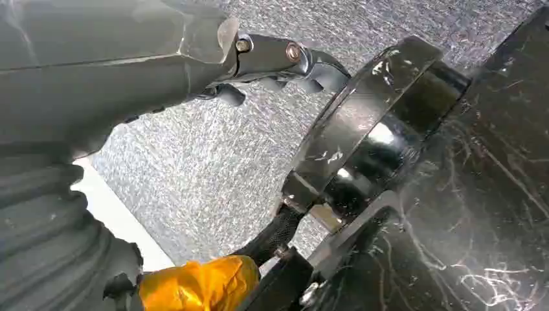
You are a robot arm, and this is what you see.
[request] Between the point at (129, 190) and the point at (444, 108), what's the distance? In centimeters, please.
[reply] 125.7 cm
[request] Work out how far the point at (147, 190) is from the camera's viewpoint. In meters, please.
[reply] 1.066 m
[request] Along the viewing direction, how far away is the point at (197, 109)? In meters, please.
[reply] 0.827 m
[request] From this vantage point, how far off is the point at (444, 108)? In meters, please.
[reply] 0.110 m
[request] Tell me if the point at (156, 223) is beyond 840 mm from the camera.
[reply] Yes
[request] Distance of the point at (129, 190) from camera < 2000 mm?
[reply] Yes
